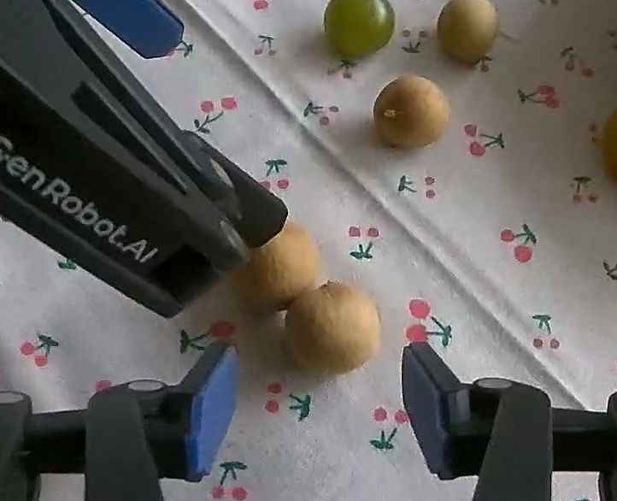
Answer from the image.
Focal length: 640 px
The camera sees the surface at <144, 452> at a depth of 0.076 metres.
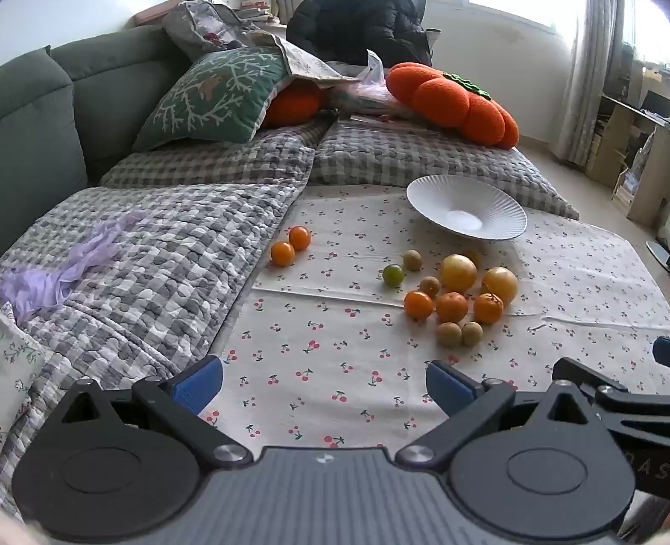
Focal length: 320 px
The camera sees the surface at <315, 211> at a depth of 0.536 metres.
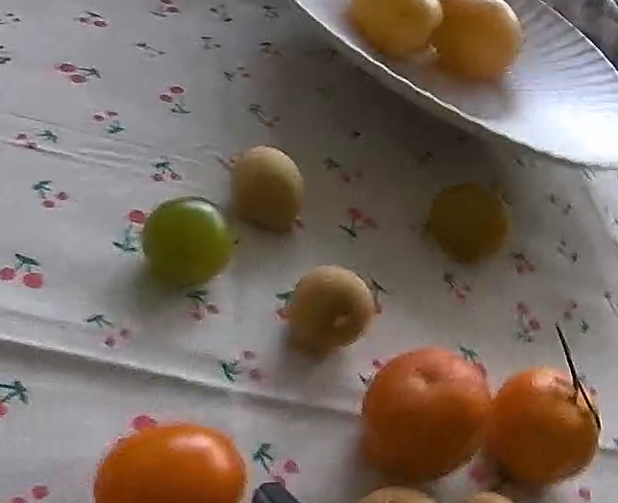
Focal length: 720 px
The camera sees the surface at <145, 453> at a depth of 0.145 metres.
